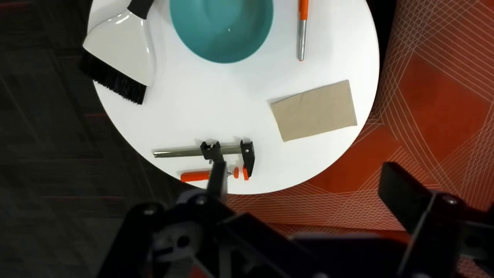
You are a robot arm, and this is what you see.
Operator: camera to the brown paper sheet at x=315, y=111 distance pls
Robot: 61.3 centimeters
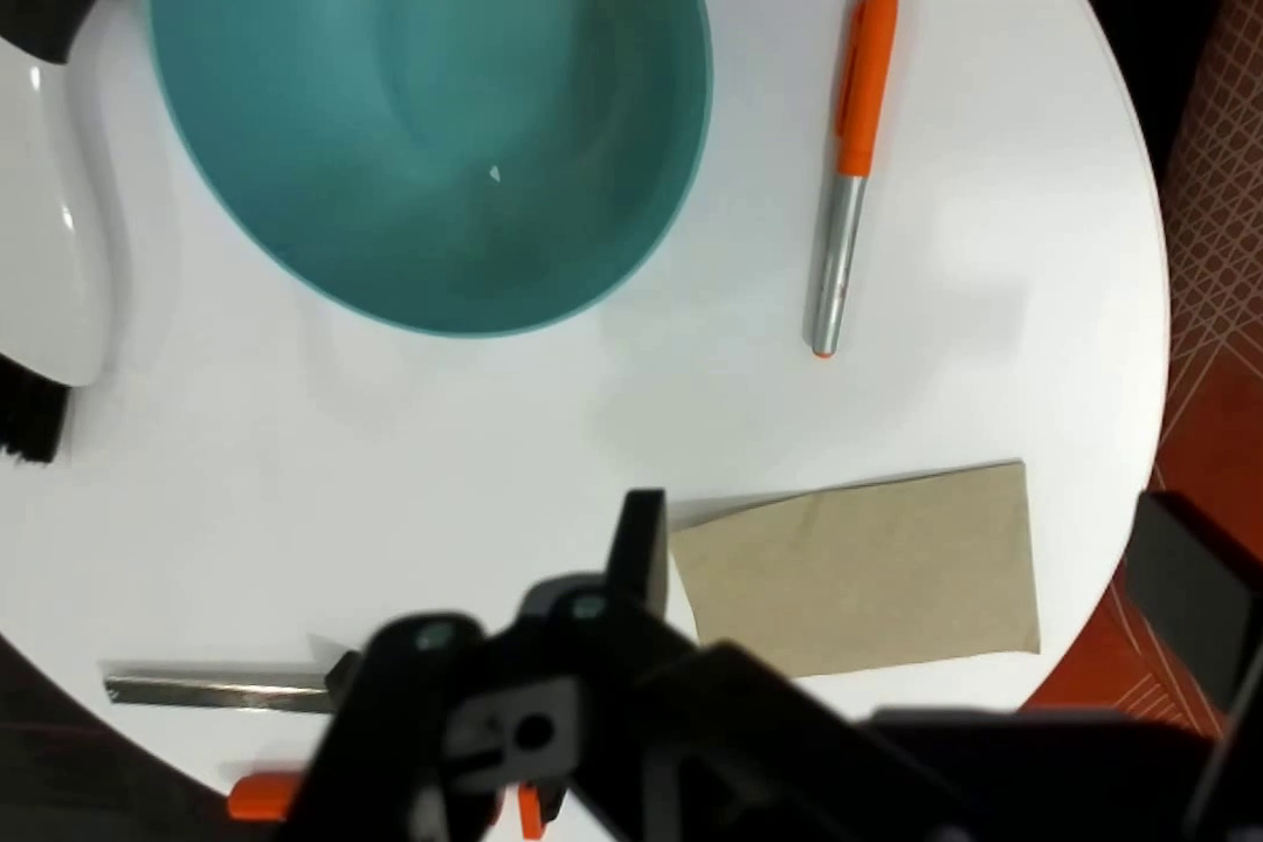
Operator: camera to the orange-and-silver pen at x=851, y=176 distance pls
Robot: 32.7 centimeters
